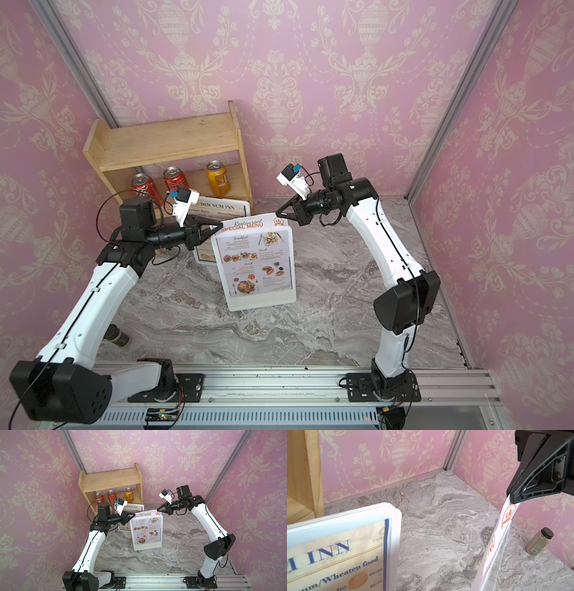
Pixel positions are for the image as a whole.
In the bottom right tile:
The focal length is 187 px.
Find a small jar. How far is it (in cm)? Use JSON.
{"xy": [539, 542], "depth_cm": 68.5}
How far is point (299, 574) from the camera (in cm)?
13.8
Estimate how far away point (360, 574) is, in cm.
18.3
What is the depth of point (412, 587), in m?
0.454
